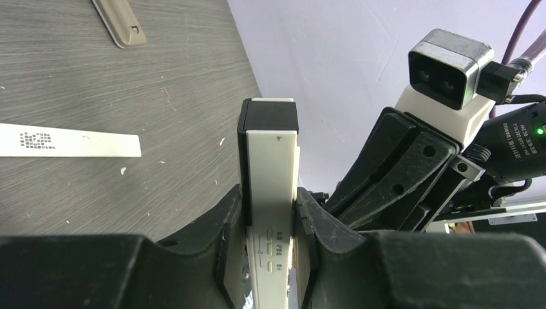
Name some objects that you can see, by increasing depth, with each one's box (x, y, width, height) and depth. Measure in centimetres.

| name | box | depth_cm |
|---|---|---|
| white strip | [247, 131, 52, 178] | 10.5 |
| white strip | [245, 227, 14, 82] | 13.2 |
| white strip | [0, 124, 142, 33] | 23.8 |
| beige plastic device | [93, 0, 54, 48] | 35.3 |

